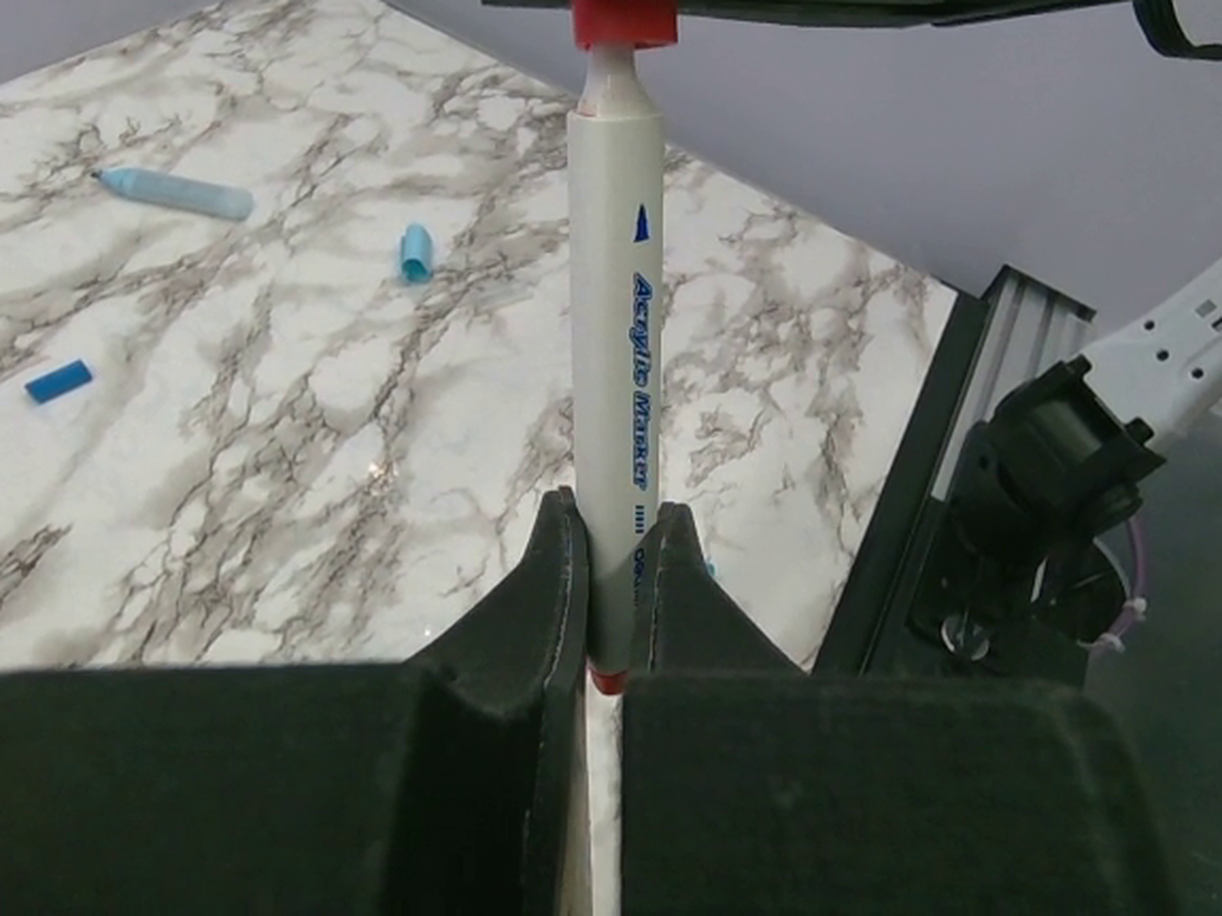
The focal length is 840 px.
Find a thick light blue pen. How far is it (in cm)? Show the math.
Pixel: (139, 183)
Endpoints: (93, 176), (252, 207)
Size in the image = sqrt((252 - 93)^2 + (207 - 176)^2) = 162 px
Physical size: about 10.6 cm
Depth = focal length * physical size / size in the image = 840 * 10.6 / 162 = 55.0 cm
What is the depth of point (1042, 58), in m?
0.64
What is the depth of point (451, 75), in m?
0.76
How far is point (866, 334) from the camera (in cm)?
67.0
